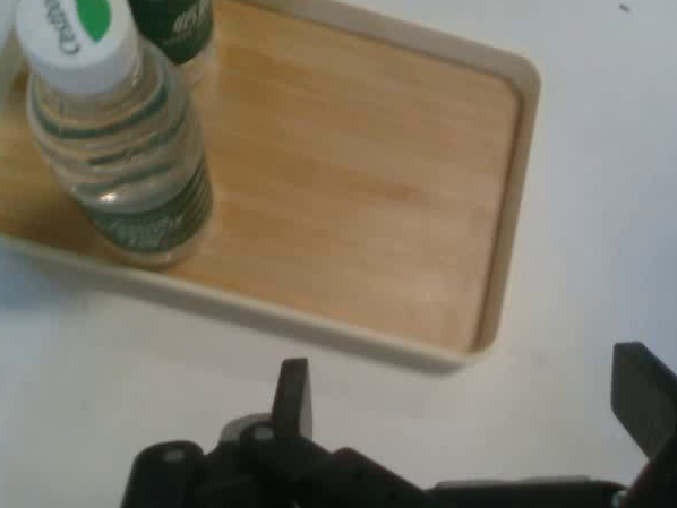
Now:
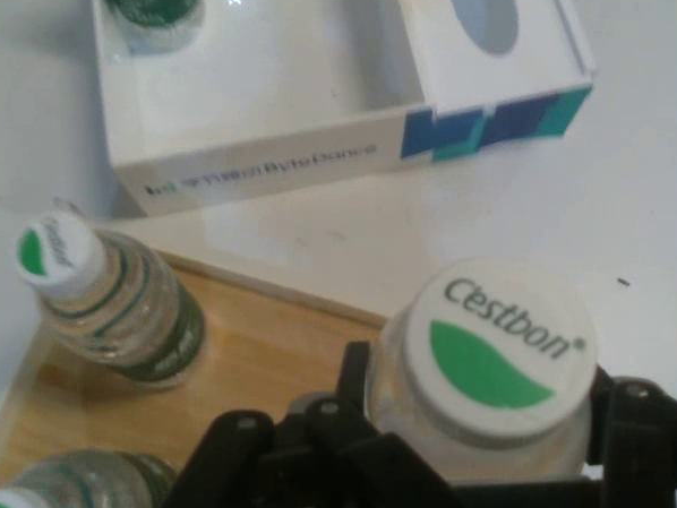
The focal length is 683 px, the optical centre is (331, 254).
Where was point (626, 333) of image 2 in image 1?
[630, 56]
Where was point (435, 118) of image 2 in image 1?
out of view
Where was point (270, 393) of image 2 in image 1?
[280, 105]
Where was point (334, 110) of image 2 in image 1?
out of view
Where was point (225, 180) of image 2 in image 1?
out of view
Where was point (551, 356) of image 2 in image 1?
out of view
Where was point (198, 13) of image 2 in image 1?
out of view
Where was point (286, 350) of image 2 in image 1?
[295, 64]
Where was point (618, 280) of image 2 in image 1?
[620, 6]
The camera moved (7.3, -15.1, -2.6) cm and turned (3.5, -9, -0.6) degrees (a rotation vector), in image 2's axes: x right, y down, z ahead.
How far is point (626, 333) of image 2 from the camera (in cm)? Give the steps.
Match in image 1: (630, 56)
Lens distortion: small
With the camera's turn undone = (630, 56) rotated by (-3.5, 9, 0.6) degrees = (764, 89)
Shift in y = 89 - 333 = -244 px
Pixels from centre = 89 - 254 = -165 px
Depth = (focal length * move down - pixels from centre * move ahead) / shift = (683 * (-15.1) - (-165) * (-2.6)) / (-244) = (-10313.3 - 429) / (-244) = -10742.3 / (-244) = 44.0 cm
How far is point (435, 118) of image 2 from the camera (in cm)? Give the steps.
Match in image 1: out of view, so can't triangulate
Estimated depth: about 42.7 cm
